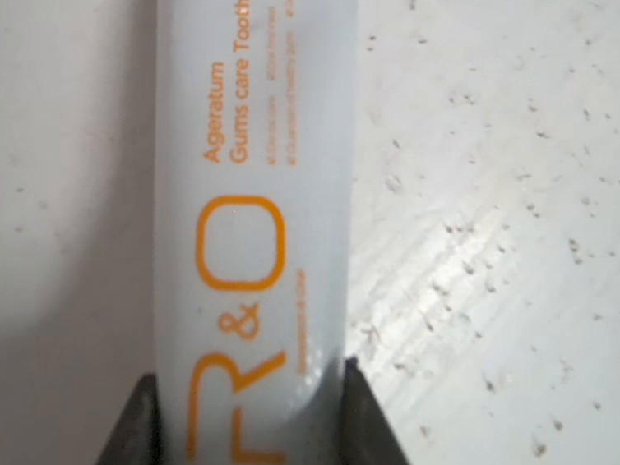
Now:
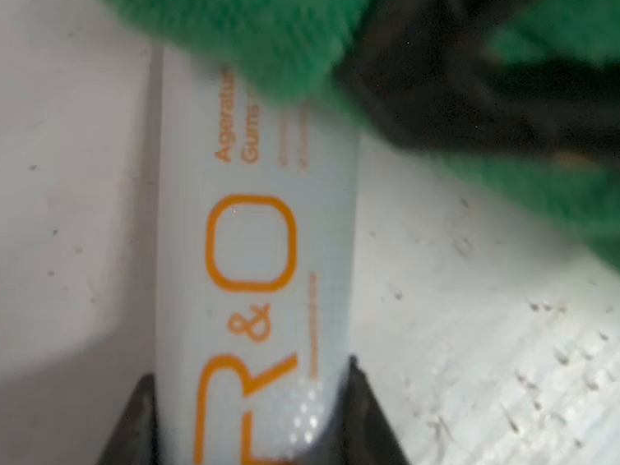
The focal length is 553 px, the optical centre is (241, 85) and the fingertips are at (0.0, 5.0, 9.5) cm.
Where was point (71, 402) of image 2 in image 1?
[51, 366]
